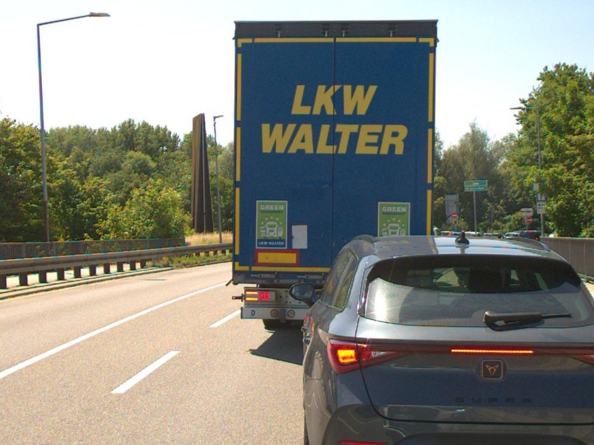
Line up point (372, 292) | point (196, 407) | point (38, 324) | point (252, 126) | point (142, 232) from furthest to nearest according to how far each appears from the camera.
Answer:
point (142, 232)
point (38, 324)
point (252, 126)
point (196, 407)
point (372, 292)

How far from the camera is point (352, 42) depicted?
452 inches

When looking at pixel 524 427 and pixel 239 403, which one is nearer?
pixel 524 427

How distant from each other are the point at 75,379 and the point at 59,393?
2.55 ft

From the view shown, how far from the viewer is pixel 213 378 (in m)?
9.20

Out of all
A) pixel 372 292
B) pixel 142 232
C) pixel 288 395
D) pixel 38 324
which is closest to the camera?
pixel 372 292

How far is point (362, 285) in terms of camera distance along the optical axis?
15.3 feet

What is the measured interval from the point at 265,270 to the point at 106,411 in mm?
4257

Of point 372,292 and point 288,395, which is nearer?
point 372,292

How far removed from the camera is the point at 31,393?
8393 millimetres

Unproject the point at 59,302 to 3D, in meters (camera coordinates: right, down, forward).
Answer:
(-4.94, 1.60, 18.94)

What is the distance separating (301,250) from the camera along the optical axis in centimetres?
1150

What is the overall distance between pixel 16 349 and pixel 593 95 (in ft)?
172

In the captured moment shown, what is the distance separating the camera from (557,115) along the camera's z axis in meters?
57.9

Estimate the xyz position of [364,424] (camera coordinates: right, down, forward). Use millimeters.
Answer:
(313, 894, 4224)

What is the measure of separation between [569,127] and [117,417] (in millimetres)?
50416

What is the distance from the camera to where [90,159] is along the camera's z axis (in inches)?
1906

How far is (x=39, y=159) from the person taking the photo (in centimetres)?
3530

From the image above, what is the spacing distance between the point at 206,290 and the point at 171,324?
8164 millimetres

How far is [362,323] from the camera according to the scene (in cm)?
440

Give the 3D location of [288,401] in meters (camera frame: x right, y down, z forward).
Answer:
(-0.07, 1.52, 8.08)

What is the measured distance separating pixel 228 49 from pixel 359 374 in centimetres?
783

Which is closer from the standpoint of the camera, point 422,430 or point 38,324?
point 422,430
